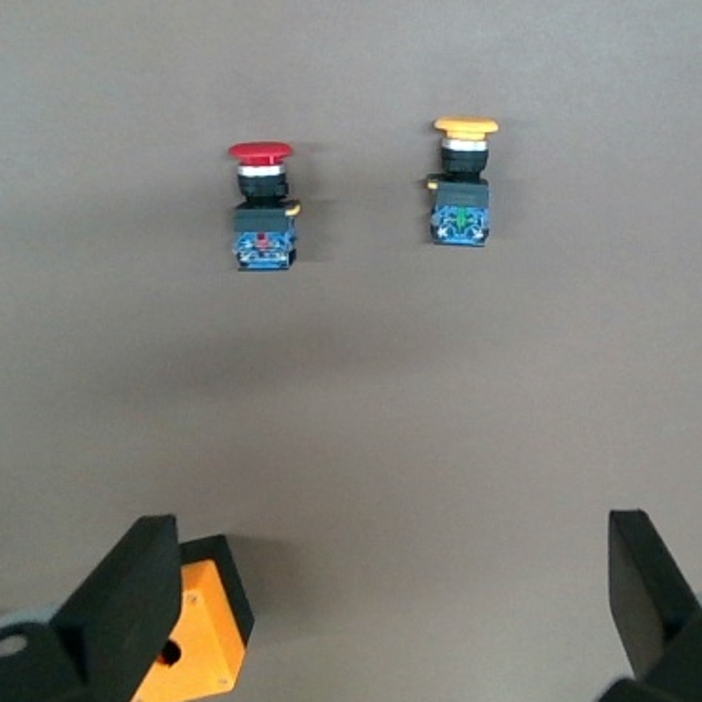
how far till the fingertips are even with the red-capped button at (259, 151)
28.9 cm
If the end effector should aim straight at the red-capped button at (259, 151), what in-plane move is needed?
left: 9.6 cm, then up: 9.2 cm
